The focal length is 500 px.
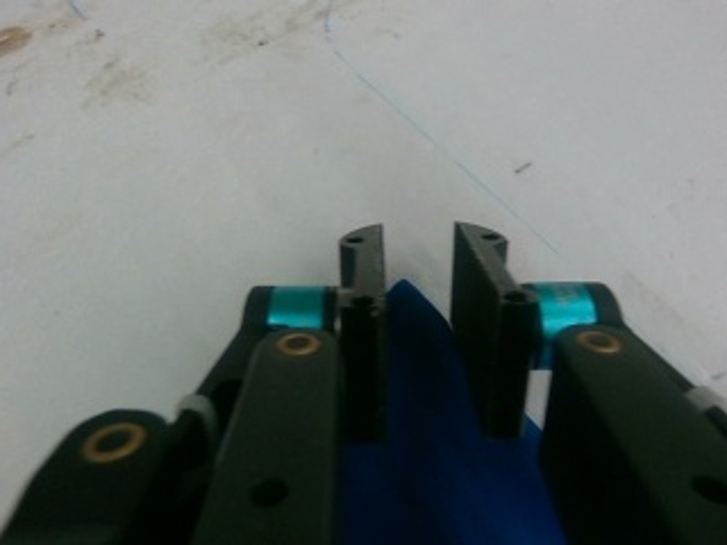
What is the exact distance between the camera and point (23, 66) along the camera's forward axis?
0.150 m

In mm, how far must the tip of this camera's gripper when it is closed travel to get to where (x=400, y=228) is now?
20

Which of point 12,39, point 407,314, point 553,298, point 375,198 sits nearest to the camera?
point 553,298

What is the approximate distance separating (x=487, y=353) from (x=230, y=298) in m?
0.063

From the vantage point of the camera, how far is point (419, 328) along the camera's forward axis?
10.0 cm

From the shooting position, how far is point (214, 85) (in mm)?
144

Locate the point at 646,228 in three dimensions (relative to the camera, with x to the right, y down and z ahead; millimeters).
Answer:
(70, -11, 120)

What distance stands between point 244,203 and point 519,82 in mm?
85

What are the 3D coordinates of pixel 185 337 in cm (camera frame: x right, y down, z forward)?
(-4.0, 1.5, 11.3)

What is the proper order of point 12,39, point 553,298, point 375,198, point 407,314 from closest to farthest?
1. point 553,298
2. point 407,314
3. point 375,198
4. point 12,39

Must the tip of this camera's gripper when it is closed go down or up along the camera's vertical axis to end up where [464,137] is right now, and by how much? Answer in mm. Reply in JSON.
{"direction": "up", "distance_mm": 43}

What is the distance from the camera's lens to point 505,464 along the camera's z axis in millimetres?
90

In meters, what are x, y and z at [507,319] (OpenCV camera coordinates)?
(0.022, 0.007, 0.075)

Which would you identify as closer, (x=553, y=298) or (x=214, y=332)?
(x=553, y=298)

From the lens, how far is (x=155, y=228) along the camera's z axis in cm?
12.5

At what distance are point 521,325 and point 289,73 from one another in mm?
107

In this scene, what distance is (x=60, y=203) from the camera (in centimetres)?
12.9

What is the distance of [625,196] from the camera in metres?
0.124

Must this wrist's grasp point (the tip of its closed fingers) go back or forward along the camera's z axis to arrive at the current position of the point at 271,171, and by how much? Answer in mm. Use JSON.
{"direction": "forward", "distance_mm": 19}

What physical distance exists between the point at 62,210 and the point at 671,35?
18.1 cm

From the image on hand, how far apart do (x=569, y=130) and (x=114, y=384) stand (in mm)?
130

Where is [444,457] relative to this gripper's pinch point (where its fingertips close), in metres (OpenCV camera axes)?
(0.005, 0.028, -0.020)

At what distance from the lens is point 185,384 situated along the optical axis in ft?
0.354

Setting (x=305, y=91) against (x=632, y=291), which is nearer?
(x=632, y=291)

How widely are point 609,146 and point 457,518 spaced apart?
0.333 ft

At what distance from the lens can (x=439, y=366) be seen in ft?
0.320

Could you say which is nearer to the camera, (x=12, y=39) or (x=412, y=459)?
(x=412, y=459)
